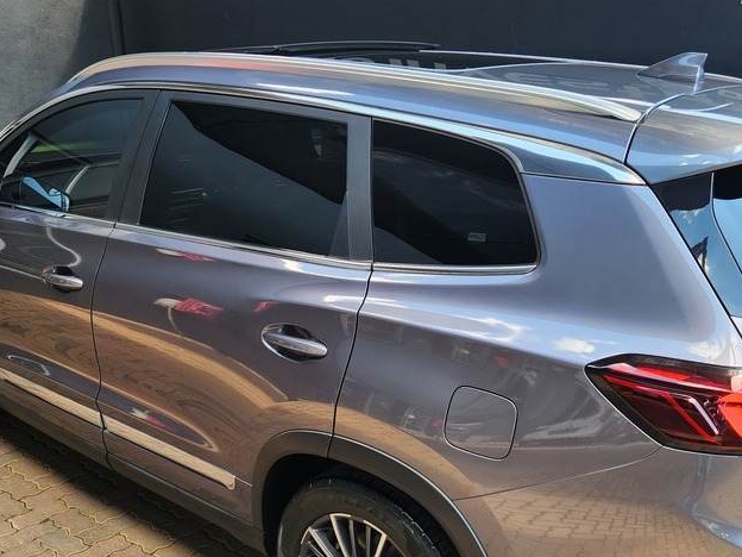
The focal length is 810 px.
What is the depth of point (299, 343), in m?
1.993
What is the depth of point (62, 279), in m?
2.600
